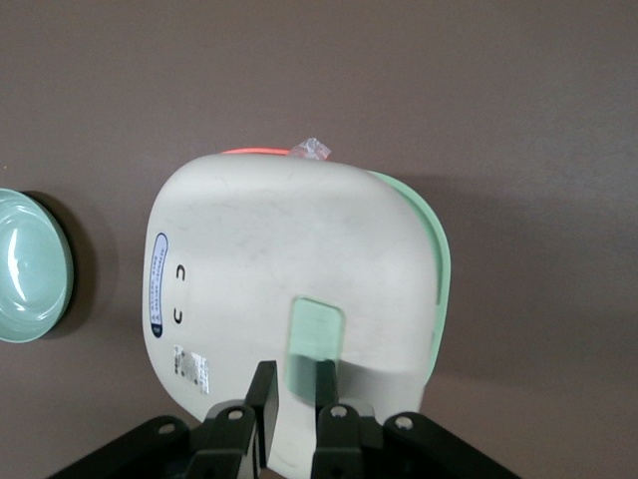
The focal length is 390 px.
Of the surface at (36, 227) and the pale green rectangular button seen at (316, 344), which has the smaller depth?
(1) the pale green rectangular button seen at (316, 344)
(2) the surface at (36, 227)
Answer: (1)
Between the surface at (399, 400) and the surface at (50, 231), which is nearer the lens?
(1) the surface at (50, 231)
(2) the surface at (399, 400)
Answer: (2)
Which would the camera see as farther away: the surface at (182, 15) or the surface at (402, 27)?
(1) the surface at (402, 27)
(2) the surface at (182, 15)
Answer: (2)
Not the pixel distance, the real one: how far is the surface at (182, 15) from the pale green rectangular button seen at (316, 344)?
(1) 16.0 inches
(2) 34.5 inches
Answer: (1)
What's the distance to the surface at (75, 121) from the camera position?
(1) 18.2 inches
(2) 44.9 inches
(3) 70.5 inches
(4) 28.6 inches
Answer: (1)
Looking at this photo, what's the depth of the surface at (326, 204)?
(1) 6.3 inches
(2) 11.8 inches
Answer: (1)
